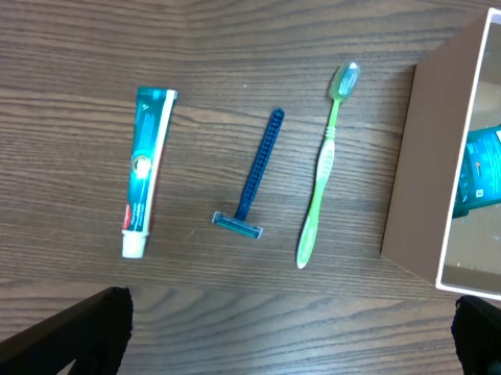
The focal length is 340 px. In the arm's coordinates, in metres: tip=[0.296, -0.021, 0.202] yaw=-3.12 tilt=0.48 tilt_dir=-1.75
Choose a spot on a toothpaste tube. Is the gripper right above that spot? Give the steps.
Toothpaste tube: pixel (157, 99)
Going straight down, the gripper lands at: (265, 228)
Gap right in the image ≈ -0.095 m
Gap up in the image ≈ 0.111 m
Image right, in the arm's axes = (cos(yaw), sin(yaw)) = (cos(-3.12), sin(-3.12)) = (-1.000, -0.022)
Image up, in the arm's axes = (-sin(yaw), cos(yaw)) = (0.022, -1.000)
Move = gap right × image right + gap up × image up = -0.095 × (-1.000, -0.022) + 0.111 × (0.022, -1.000) = (0.097, -0.109) m
Target = tip + move = (0.296, -0.021) + (0.097, -0.109) = (0.393, -0.130) m
Length of the move = √(0.097² + (-0.109)²) = 0.146 m
Lined up (within 0.02 m)? 0.146 ≥ 0.02, so no
